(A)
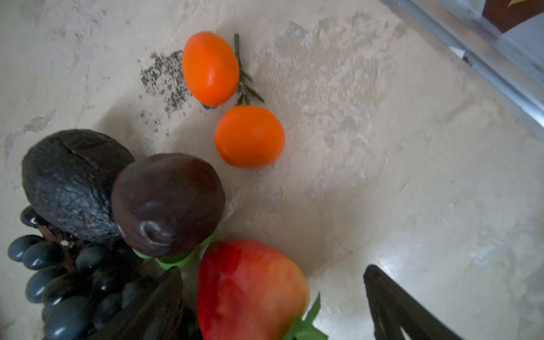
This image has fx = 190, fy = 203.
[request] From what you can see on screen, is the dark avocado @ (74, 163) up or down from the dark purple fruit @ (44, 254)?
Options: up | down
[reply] up
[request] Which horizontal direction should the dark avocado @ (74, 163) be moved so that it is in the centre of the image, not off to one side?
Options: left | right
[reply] right
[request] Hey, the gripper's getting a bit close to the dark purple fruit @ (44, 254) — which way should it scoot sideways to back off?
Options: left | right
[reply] right
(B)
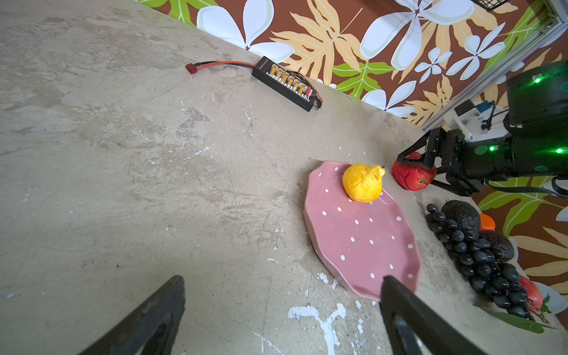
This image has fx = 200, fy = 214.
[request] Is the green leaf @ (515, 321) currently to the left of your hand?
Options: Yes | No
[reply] No
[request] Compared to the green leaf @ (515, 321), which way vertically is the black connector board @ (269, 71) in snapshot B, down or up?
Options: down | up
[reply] up
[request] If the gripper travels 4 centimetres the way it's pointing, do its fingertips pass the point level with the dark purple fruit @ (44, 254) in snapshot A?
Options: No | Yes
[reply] Yes
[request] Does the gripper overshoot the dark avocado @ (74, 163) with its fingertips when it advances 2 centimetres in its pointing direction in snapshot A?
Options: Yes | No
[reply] No
